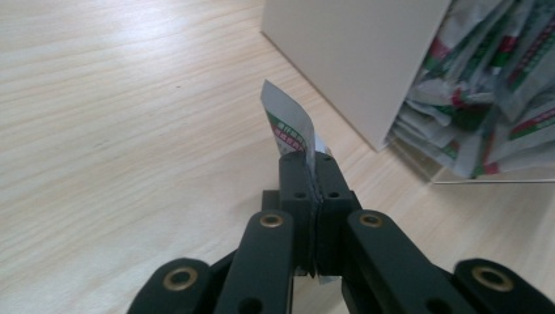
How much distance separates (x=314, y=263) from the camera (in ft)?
0.279

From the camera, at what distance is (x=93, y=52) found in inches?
6.50

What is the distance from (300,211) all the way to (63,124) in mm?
129

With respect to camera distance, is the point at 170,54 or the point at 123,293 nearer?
the point at 123,293

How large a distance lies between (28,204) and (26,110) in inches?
2.00

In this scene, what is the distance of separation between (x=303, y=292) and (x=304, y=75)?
137 millimetres

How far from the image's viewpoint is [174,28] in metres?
0.193

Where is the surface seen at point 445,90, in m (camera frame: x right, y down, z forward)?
(0.082, -0.033, 0.138)

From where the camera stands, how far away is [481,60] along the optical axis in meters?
0.130

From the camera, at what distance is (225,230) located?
0.428ft

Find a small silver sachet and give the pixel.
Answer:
(287, 123)

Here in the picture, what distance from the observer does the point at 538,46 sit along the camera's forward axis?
0.123 meters

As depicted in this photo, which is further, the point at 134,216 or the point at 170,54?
the point at 170,54

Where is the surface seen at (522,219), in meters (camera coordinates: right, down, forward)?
(0.154, 0.039, 0.177)

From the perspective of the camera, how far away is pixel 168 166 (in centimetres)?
14.0

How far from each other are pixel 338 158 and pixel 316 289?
0.074m

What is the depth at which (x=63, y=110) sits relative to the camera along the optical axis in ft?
0.466

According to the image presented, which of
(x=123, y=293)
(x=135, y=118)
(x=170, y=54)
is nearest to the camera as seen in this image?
(x=123, y=293)
